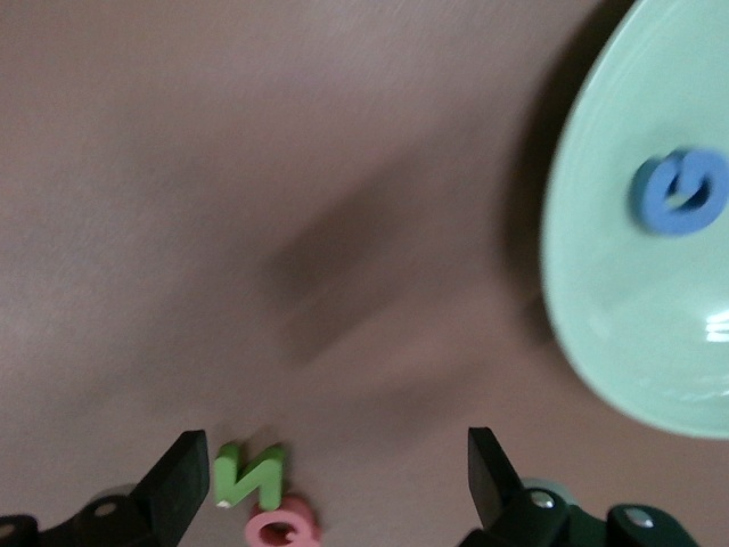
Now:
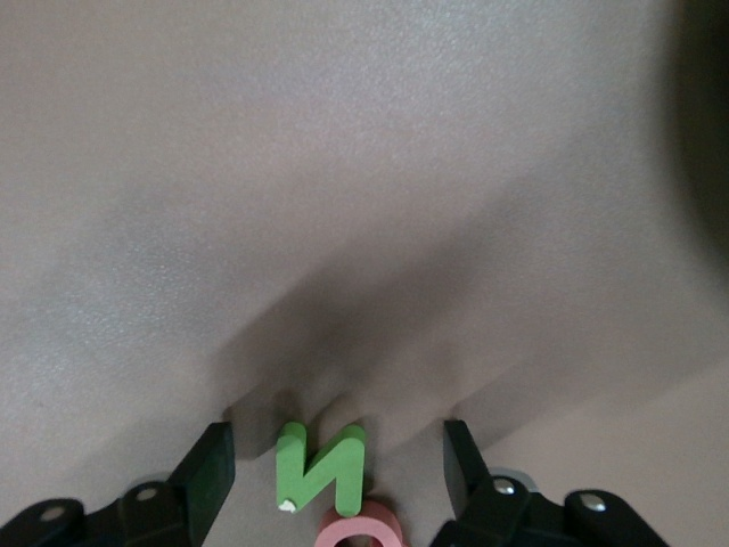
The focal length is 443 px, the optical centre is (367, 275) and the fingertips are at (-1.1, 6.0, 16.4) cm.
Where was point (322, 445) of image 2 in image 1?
[249, 461]
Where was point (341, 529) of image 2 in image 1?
[264, 518]
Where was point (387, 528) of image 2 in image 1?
[300, 517]
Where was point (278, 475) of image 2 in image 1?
[216, 484]
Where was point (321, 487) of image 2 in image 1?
[249, 491]
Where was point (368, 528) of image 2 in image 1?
[285, 517]
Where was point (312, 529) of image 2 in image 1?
[241, 517]
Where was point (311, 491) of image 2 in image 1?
[241, 494]
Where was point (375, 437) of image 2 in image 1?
[291, 454]
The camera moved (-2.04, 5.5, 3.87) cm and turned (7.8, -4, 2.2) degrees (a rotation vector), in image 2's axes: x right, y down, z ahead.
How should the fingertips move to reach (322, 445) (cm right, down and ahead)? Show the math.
Same point in image 1: (249, 461)
Lens distortion: small
Corrected for the turn = (249, 461) rotated by (-7.8, 4, -2.2) degrees = (283, 537)
Shift in y = 537 - 445 = 92 px
Pixels from centre = 537 - 275 = 262 px
Depth = (focal length * move down - pixels from centre * move ahead) / shift = (443 * 5.5 - 262 * 3.87) / 92 = (2436.5 - 1013.94) / 92 = 1422.56 / 92 = 15.5 cm
Right of the camera = (x - centre x) * depth / focal length = (322 - 367) * 15.5 / 443 = -1.6 cm
Down from the camera = (y - centre y) * depth / focal length = (445 - 275) * 15.5 / 443 = 5.9 cm
From the fingertips = (right, down, depth) - fingertips = (-1.6, 5.9, 15.5) - (-1.1, 6.0, 16.4) = (-0.5, -0.1, -0.9) cm
If I closed now, would that point be between the fingertips? yes
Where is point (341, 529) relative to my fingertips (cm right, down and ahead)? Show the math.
Same point in image 1: (264, 518)
Lens distortion: small
Corrected for the turn = (264, 518) rotated by (-7.8, 4, -2.2) degrees = (300, 603)
Shift in y = 603 - 529 = 74 px
Pixels from centre = 603 - 275 = 328 px
Depth = (focal length * move down - pixels from centre * move ahead) / shift = (443 * 5.5 - 328 * 3.87) / 74 = (2436.5 - 1269.36) / 74 = 1167.14 / 74 = 15.8 cm
Right of the camera = (x - centre x) * depth / focal length = (341 - 367) * 15.8 / 443 = -0.9 cm
Down from the camera = (y - centre y) * depth / focal length = (529 - 275) * 15.8 / 443 = 9.1 cm
From the fingertips = (right, down, depth) - fingertips = (-0.9, 9.1, 15.8) - (-1.1, 6.0, 16.4) = (0.2, 3.1, -0.6) cm
If I closed now, would that point be between the fingertips? no
